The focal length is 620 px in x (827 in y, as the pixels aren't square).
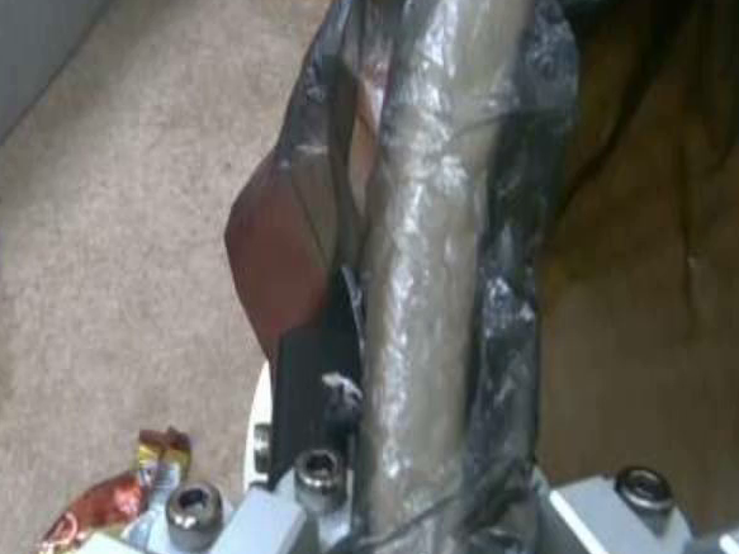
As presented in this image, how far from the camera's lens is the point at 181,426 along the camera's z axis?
47.9 cm

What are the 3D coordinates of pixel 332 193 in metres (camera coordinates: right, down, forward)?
(-0.010, -0.015, 0.153)

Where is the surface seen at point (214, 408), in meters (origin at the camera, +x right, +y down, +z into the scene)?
(-0.128, 0.081, 0.491)

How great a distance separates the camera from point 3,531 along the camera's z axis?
40.9 centimetres

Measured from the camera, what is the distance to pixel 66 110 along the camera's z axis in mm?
657

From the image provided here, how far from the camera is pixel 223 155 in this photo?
2.134 ft

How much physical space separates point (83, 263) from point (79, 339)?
0.069 metres

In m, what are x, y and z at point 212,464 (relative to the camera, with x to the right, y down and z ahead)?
(-0.123, 0.110, 0.465)

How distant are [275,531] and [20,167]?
629mm

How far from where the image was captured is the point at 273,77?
0.731m

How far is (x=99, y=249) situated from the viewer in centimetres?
56.1

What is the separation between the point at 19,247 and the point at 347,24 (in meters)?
0.516

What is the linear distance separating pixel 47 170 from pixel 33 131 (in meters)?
0.055

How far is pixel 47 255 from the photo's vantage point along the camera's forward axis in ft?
1.799

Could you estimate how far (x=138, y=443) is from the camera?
0.460 meters

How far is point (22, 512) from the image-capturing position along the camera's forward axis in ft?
1.373
